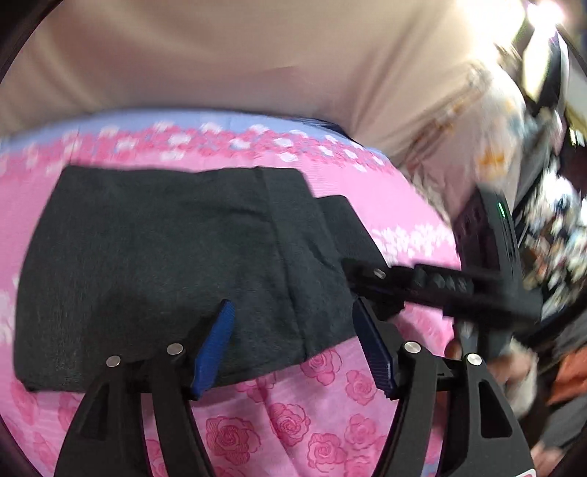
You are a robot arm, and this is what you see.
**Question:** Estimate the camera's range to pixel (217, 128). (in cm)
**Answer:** ~35.8 cm

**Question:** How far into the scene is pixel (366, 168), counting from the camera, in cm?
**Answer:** ~48.7 cm

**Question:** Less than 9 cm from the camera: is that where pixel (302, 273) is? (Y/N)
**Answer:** N

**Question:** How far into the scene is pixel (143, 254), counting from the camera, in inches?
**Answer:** ~5.7 in

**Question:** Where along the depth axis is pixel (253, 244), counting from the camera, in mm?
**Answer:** ~185 mm

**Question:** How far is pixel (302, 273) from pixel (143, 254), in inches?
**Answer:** ~5.0 in

